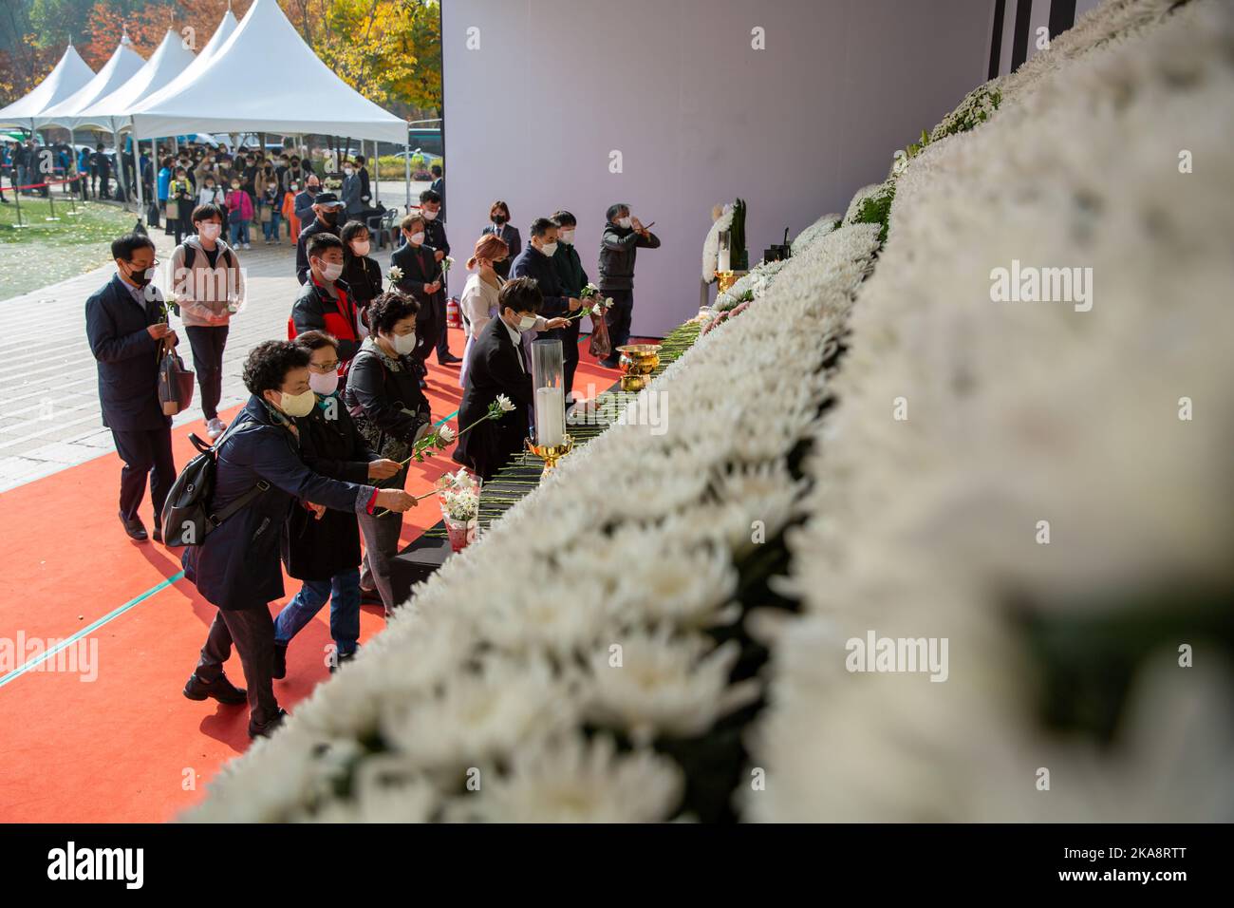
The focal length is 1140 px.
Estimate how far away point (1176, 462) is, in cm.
135.5
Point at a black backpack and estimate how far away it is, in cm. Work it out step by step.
Location: (200, 497)
Opposite edges: (176, 545), (238, 420)
Apparent size = sqrt((238 - 176)^2 + (545 - 420)^2) = 140 px
True size: about 50.2 cm
Distance = focal length * true size / apparent size = 1140 * 50.2 / 140 = 408.8 cm
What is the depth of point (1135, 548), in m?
1.36
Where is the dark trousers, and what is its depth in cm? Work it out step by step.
Location: (250, 656)
Opposite edges: (229, 609), (266, 722)
Apparent size = sqrt((266 - 229)^2 + (722 - 609)^2) = 119 px
True size: about 45.2 cm
Distance = focal length * true size / apparent size = 1140 * 45.2 / 119 = 433.0 cm
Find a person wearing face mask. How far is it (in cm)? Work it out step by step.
Location: (263, 526)
Opposite edges: (248, 730), (292, 345)
Apparent size = sqrt((292 - 248)^2 + (730 - 345)^2) = 388 px
True size: about 144.2 cm
Distance = focal length * true size / apparent size = 1140 * 144.2 / 388 = 423.7 cm
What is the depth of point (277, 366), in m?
4.20
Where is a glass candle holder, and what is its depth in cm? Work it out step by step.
Location: (548, 393)
Opposite edges: (547, 340), (550, 446)
Apparent size = sqrt((550 - 547)^2 + (446 - 340)^2) = 106 px
True size: about 37.9 cm
Distance = focal length * true size / apparent size = 1140 * 37.9 / 106 = 407.6 cm
